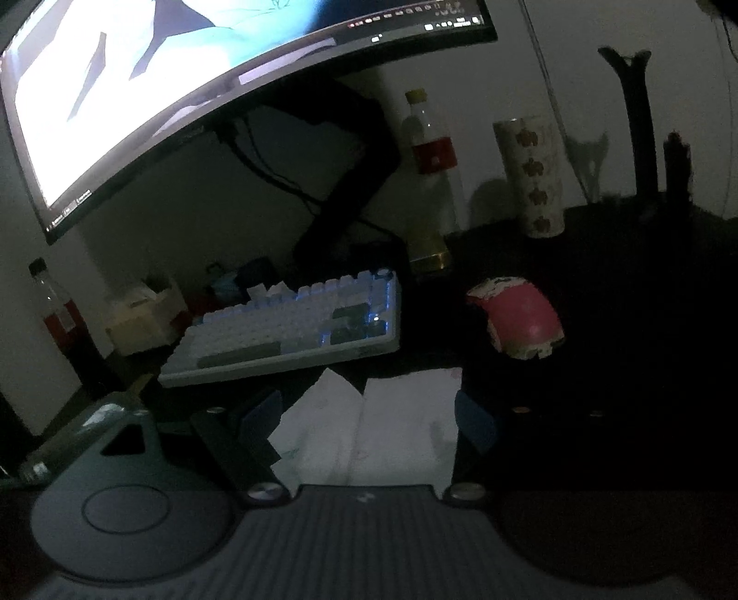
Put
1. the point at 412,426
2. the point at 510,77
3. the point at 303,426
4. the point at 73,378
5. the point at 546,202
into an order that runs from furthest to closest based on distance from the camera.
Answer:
the point at 73,378, the point at 510,77, the point at 546,202, the point at 303,426, the point at 412,426

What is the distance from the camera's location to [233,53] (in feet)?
0.775

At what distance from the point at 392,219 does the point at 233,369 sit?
36.0 cm

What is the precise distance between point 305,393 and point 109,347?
0.546m

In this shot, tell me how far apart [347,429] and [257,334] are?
0.620ft

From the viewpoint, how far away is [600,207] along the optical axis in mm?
459

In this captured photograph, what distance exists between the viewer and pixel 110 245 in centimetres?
62.3

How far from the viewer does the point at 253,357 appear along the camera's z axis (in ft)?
1.166

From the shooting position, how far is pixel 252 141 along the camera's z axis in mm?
515

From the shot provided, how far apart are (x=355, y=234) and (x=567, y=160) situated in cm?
40.4

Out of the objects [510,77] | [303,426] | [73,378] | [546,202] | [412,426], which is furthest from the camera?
[73,378]

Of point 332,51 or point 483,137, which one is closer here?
point 332,51

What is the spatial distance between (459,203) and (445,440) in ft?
1.450

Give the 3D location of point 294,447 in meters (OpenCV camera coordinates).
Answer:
(-0.053, 0.109, 0.244)

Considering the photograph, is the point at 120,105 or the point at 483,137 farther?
the point at 483,137

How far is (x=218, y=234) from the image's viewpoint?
599 millimetres

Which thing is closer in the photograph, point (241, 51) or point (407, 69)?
point (241, 51)

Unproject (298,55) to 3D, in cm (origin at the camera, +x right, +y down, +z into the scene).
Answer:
(-5.8, -21.8, 23.9)

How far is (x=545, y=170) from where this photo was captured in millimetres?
360

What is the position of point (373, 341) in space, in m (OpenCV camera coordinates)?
(0.009, 0.034, 0.321)

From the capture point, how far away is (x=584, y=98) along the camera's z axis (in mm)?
425

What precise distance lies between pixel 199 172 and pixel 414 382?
1.747 ft

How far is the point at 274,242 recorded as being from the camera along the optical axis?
600mm
